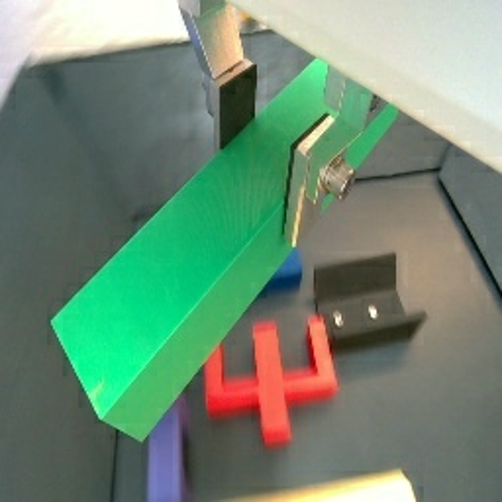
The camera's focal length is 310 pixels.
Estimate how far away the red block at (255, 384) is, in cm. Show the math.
Real span ≈ 15.1 cm
Edges: (206, 391), (333, 375)
Span in the image = √((333 - 206)² + (391 - 375)²) = 128 px
Depth = focal length × real span / span in the image = 310 × 15.1 / 128 = 36.6 cm
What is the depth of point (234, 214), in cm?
13.8
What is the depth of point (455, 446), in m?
0.354
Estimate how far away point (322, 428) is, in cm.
36.8
